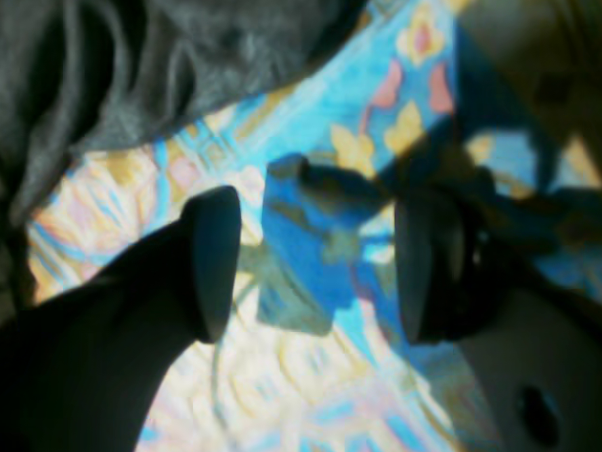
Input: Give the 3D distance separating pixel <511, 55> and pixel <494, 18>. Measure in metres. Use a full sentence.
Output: The distance separating pixel <511, 55> and pixel <494, 18> is roughly 0.01 m.
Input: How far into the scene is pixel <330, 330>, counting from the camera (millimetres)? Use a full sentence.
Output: The distance from the camera to pixel <330, 330> is 138 mm.
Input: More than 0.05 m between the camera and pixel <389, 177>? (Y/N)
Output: Y
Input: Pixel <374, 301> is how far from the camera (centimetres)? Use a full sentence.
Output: Along the camera's viewing axis, pixel <374, 301> is 13 cm out.
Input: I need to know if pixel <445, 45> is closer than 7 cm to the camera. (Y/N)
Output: N
